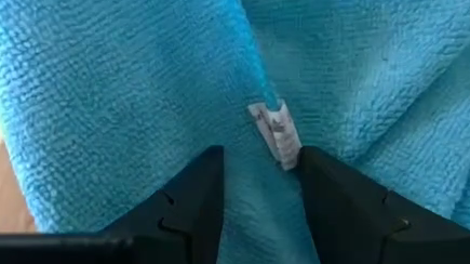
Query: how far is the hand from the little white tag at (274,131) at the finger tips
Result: That's about 1.2 cm.
